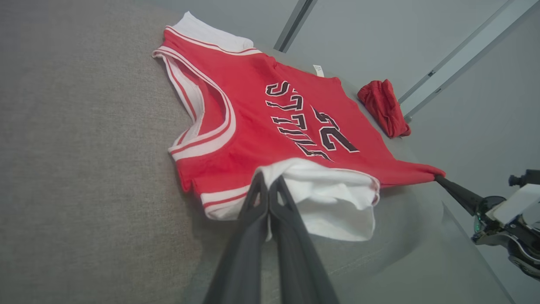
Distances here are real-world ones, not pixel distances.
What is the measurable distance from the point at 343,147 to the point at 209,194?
9.01 inches

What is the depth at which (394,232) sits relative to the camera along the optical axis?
0.326m

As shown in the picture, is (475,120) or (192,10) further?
(475,120)

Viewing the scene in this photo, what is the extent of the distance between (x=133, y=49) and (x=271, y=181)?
25.1 cm

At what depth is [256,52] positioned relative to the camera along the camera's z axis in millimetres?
365

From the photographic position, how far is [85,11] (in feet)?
0.821

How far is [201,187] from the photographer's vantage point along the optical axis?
0.173 metres

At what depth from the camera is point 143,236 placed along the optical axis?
14.8 centimetres

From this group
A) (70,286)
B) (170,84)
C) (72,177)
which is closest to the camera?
(70,286)

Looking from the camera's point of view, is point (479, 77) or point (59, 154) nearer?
point (59, 154)

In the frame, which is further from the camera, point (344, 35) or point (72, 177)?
point (344, 35)

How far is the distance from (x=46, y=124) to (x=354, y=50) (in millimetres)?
1072

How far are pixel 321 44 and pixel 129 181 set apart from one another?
3.046 feet

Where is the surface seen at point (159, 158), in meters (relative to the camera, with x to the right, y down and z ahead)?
(-0.094, 0.006, 0.183)

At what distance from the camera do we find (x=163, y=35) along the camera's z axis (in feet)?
0.965

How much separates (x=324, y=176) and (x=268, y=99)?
0.674ft

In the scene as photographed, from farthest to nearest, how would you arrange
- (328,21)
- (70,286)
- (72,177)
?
(328,21)
(72,177)
(70,286)

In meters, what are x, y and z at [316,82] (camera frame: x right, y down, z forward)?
(0.094, -0.141, 0.445)

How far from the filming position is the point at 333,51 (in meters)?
0.946

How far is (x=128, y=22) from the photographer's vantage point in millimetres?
275

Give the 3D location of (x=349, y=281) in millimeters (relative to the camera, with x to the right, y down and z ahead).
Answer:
(93, 152, 239)

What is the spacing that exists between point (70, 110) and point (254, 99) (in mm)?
188

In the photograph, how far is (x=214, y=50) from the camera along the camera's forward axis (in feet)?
1.042
